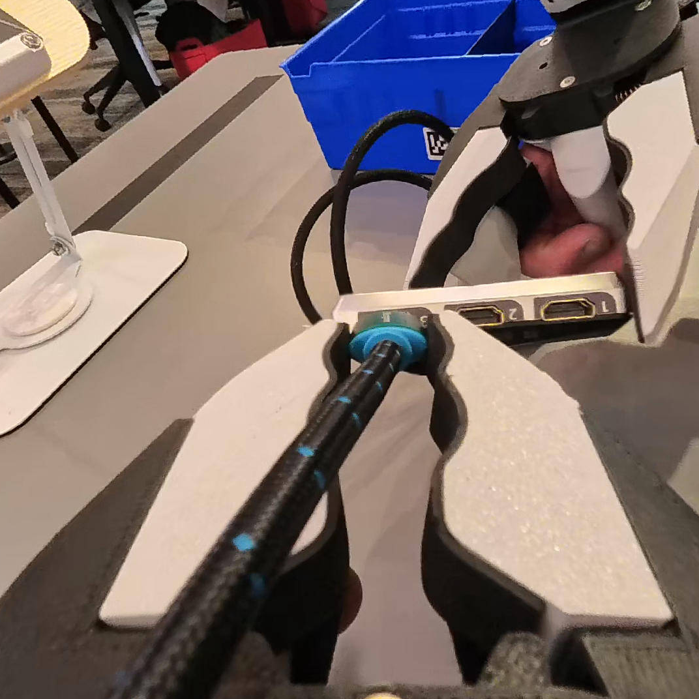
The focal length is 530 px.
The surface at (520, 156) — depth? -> 21.7 centimeters
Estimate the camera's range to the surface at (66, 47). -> 42.0 centimeters
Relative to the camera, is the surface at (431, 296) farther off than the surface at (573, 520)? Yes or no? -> yes
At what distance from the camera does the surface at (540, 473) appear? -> 7.9 centimeters
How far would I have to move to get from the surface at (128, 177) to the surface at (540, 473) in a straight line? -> 67.3 centimeters
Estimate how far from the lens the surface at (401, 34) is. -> 59.6 centimeters
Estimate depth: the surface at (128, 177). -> 64.8 centimeters
